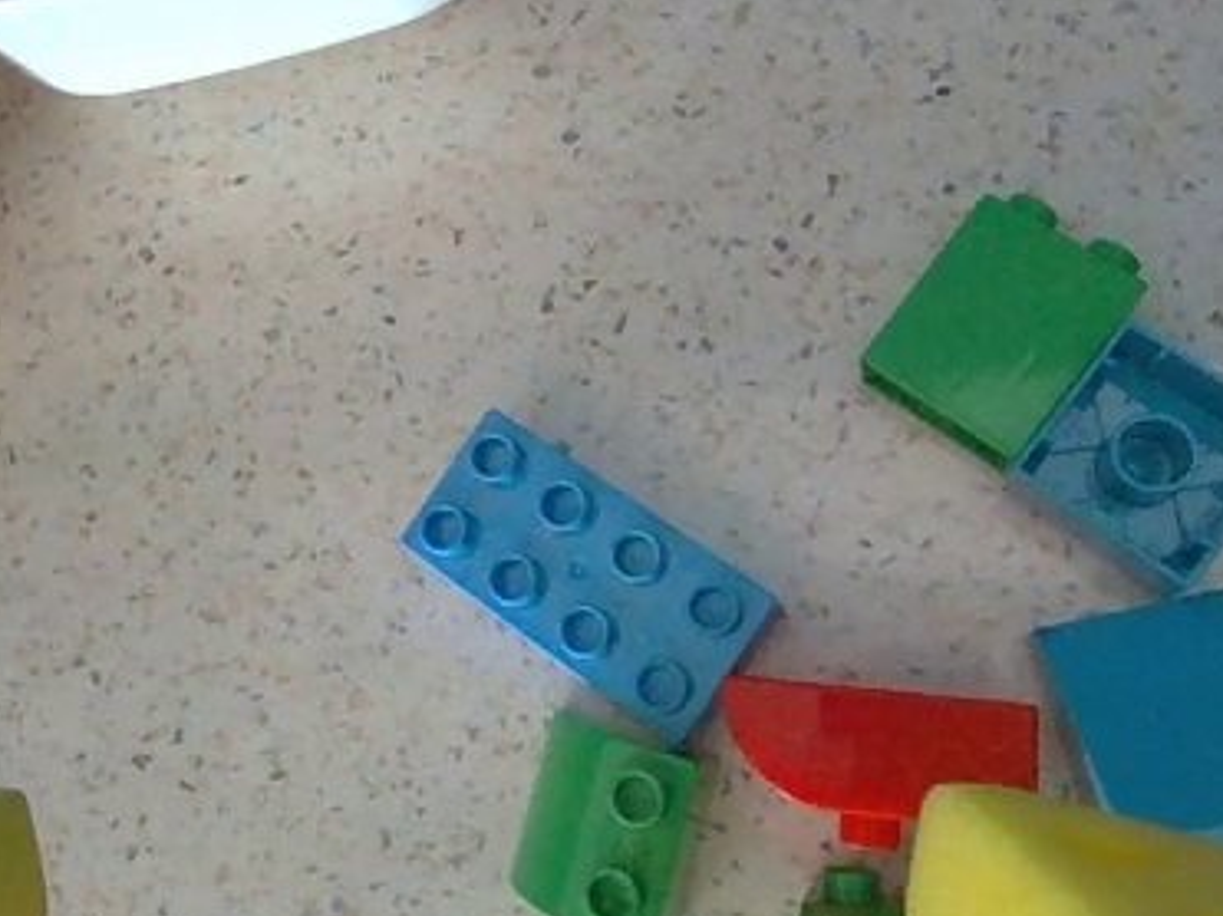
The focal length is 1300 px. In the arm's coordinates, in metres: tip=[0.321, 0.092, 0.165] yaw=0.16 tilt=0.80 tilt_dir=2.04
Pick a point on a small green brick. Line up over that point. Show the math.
Small green brick: pixel (604, 828)
Going straight down, the gripper lands at: (722, 799)
Gap right in the picture ≈ -0.017 m
Gap up in the picture ≈ -0.004 m
Picture right, in the arm's axes = (cos(yaw), sin(yaw)) = (cos(0.16), sin(0.16)) = (0.987, 0.159)
Picture up, in the arm's axes = (-sin(yaw), cos(yaw)) = (-0.159, 0.987)
Move = gap right × picture right + gap up × picture up = -0.017 × (0.987, 0.159) + (-0.004) × (-0.159, 0.987) = (-0.016, -0.007) m
Target = tip + move = (0.321, 0.092) + (-0.016, -0.007) = (0.305, 0.085) m
Distance to move = √((-0.016)² + (-0.007)²) = 0.017 m
Lined up before the move (within 0.02 m)? 0.017 < 0.02, so yes
